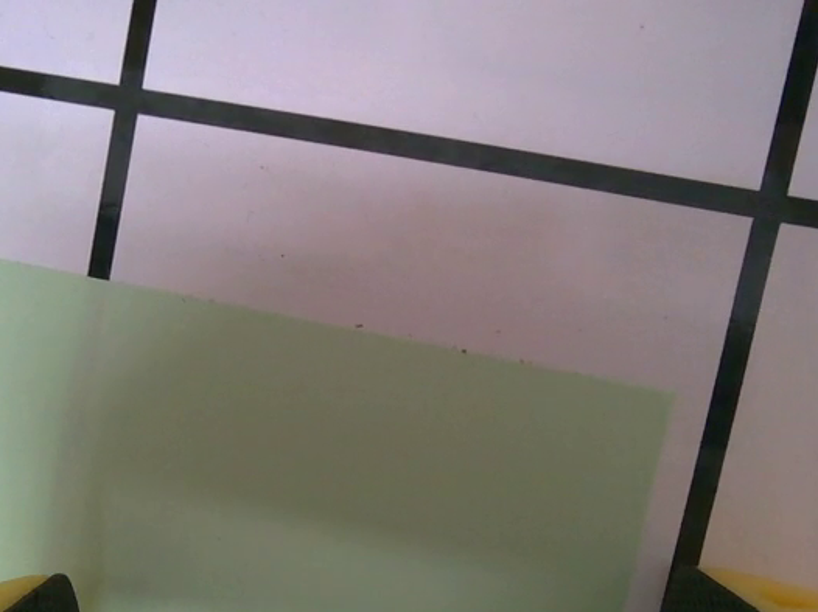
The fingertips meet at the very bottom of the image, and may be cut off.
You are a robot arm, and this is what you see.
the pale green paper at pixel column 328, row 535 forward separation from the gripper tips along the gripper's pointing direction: 0.9 cm
